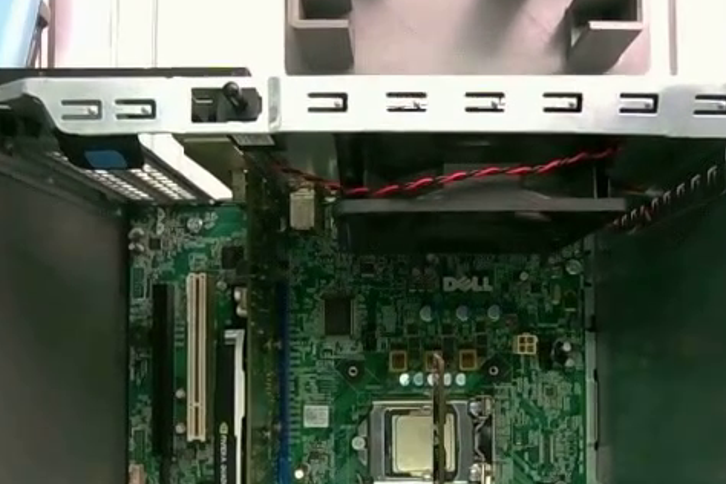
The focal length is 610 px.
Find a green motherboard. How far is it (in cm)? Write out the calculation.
Pixel: (290, 356)
Edges: (130, 417), (584, 417)
Apparent size = 584 - 130 = 454 px
Actual size ~ 24.1 cm
Depth = focal length * actual size / apparent size = 610 * 24.1 / 454 = 32.4 cm
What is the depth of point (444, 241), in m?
0.249
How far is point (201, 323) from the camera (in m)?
0.308
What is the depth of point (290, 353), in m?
0.322
